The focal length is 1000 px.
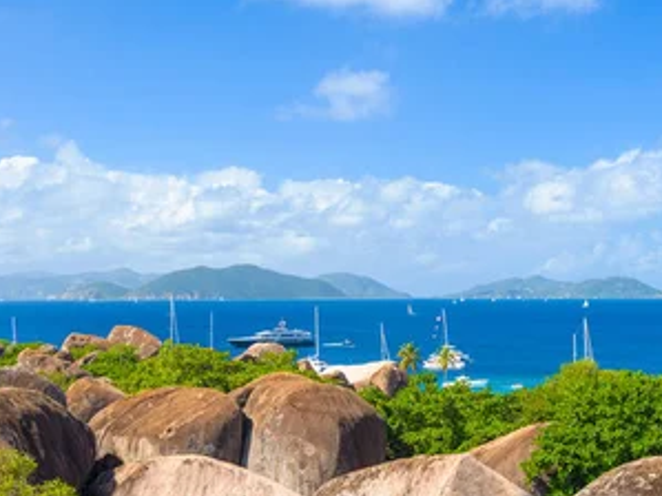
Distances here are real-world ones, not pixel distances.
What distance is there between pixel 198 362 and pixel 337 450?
13.6 m

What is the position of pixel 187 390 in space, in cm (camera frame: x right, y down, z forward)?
(-306, 305, 2130)

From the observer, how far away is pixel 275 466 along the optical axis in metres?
20.2

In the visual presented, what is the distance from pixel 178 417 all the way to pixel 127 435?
109 cm

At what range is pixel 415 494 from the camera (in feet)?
53.1

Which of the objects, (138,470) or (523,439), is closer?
(138,470)

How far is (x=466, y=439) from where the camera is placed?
1021 inches

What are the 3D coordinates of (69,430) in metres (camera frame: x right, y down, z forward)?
(-4.35, 3.05, 16.70)

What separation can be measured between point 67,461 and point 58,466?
0.31m

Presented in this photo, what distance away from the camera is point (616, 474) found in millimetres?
13340

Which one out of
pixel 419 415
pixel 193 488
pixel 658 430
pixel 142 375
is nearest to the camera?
pixel 193 488

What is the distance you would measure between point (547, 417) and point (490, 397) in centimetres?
608

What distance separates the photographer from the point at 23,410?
15830mm

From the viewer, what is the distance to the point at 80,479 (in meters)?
16.3

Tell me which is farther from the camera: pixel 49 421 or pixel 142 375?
pixel 142 375

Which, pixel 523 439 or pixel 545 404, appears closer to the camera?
pixel 523 439

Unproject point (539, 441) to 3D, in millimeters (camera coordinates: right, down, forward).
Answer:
(4107, 3827, 19462)

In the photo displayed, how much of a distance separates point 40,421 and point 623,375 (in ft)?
42.0

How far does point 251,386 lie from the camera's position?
908 inches

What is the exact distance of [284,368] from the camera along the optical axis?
34948mm

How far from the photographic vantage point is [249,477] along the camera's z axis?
14.8 metres

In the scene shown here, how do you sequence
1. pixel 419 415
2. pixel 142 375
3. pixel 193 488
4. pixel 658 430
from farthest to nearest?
pixel 142 375
pixel 419 415
pixel 658 430
pixel 193 488

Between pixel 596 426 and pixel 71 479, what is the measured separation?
381 inches
